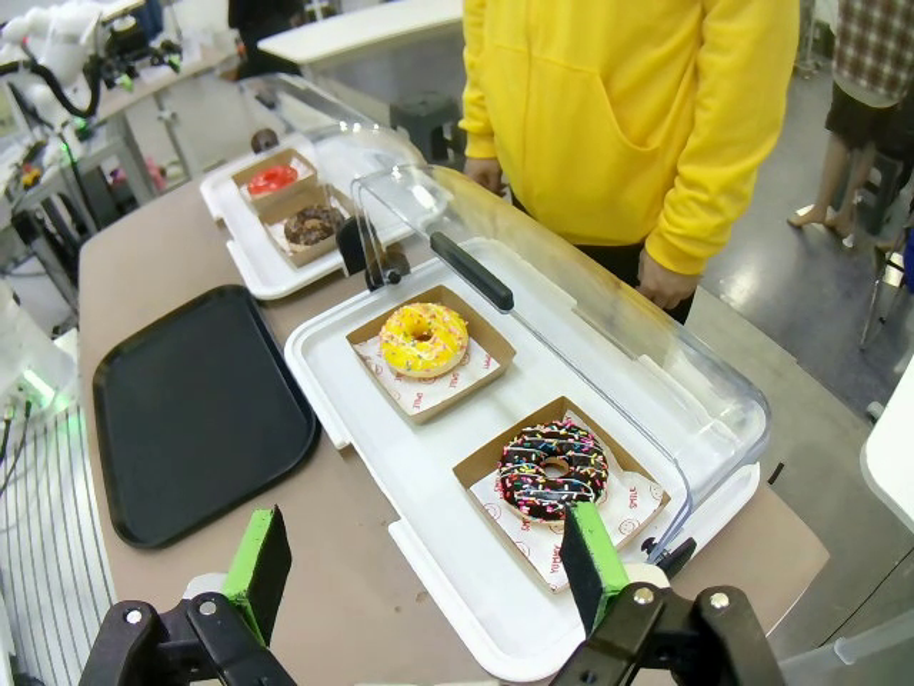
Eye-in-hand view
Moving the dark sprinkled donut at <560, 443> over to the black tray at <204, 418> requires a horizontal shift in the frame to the left.
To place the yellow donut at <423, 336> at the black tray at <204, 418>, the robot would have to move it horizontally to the left in the image.
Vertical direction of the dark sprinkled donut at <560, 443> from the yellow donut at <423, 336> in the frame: down
